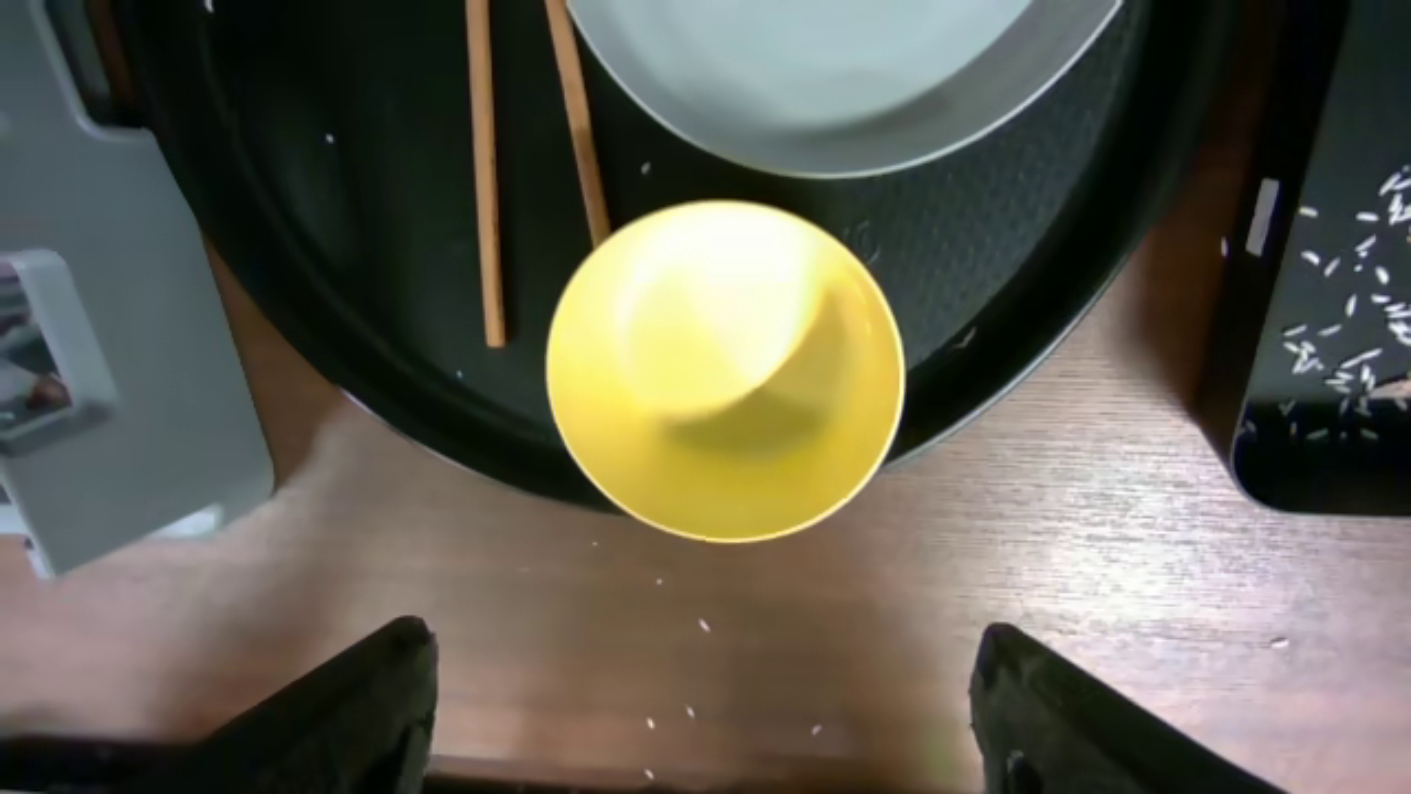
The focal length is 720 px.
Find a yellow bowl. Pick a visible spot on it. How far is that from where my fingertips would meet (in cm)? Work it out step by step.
Where the fingertips would meet: pixel (697, 658), depth: about 9.5 cm
Yellow bowl: pixel (726, 367), depth: about 28.2 cm
Forward = object depth - fingertip depth = 28.2 - 9.5 = 18.7 cm
Right of the fingertips: about 1.1 cm
Down from the fingertips: about -4.6 cm
Straight-line distance = sqrt(forward^2 + right^2 + down^2) = sqrt(18.7^2 + 1.1^2 + (-4.6)^2) = 19.3 cm
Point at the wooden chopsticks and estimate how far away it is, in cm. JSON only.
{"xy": [481, 177], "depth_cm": 26.5}
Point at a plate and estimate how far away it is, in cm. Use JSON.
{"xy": [838, 78], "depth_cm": 24.0}
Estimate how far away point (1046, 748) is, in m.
0.075
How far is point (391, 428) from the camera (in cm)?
29.7
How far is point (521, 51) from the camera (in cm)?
25.2
